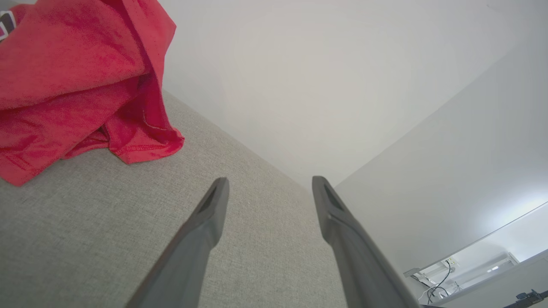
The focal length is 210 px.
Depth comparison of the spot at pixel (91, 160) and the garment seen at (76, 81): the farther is the spot at pixel (91, 160).
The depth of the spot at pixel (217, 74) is 55.6 cm.
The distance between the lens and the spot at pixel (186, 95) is 58.3 cm.
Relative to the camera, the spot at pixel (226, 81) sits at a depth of 56.8 cm.
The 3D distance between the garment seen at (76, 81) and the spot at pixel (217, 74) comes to 44.0 cm.
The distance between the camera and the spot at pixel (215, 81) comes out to 56.7 cm.
